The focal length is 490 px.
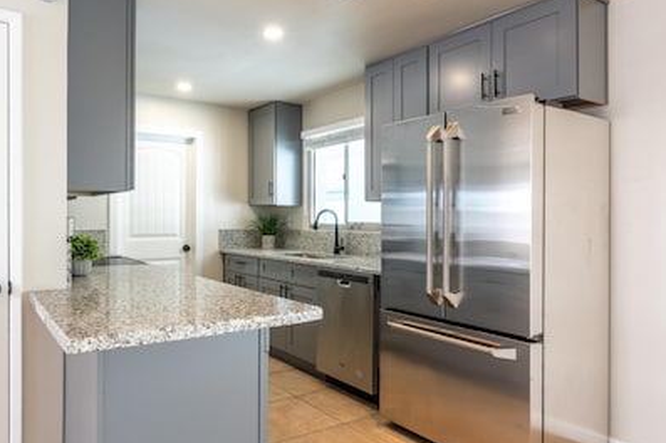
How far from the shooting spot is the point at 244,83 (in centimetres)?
431

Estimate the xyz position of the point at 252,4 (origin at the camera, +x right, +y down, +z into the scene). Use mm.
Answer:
(-460, -1218, 2710)

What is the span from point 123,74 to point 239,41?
3.47ft

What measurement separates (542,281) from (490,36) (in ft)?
4.83

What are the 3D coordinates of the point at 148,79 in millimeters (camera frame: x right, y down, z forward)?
(-1613, -1234, 4122)

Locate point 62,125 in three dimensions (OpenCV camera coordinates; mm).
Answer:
(-1259, -449, 2169)

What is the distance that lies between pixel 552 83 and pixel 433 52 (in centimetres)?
87

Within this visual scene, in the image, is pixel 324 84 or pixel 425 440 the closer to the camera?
pixel 425 440

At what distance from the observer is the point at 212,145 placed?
513cm

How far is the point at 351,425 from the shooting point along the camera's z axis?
122 inches

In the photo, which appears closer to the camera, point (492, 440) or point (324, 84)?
point (492, 440)

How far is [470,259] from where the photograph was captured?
256 centimetres

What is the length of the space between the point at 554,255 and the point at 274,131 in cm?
321

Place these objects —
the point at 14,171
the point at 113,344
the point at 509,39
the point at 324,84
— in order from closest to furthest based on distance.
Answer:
the point at 113,344 < the point at 14,171 < the point at 509,39 < the point at 324,84

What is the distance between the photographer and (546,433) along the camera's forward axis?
2.44 m

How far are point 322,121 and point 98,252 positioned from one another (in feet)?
9.01

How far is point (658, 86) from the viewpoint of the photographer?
8.79ft

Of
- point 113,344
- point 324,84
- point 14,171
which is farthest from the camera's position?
point 324,84

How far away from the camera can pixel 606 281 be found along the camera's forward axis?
2843 mm

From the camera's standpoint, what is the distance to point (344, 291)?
3613 millimetres

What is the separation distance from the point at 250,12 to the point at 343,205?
225 cm

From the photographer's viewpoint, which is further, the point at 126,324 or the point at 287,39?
the point at 287,39

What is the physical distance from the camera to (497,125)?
2472 mm
